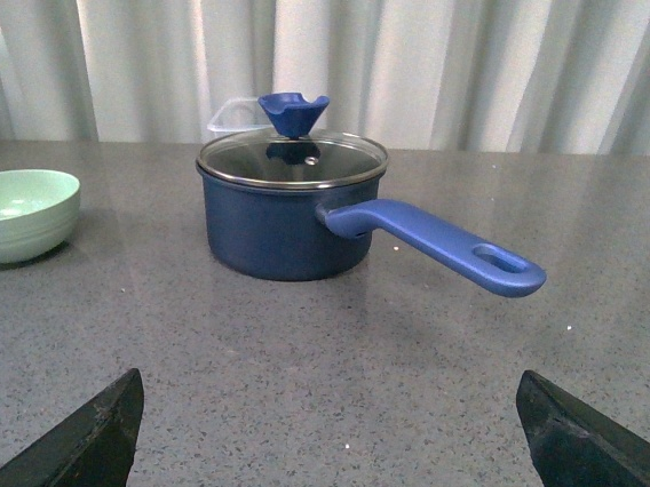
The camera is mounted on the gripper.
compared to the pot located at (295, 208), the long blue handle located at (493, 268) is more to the right in this shot.
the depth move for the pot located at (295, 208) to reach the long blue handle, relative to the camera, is closer
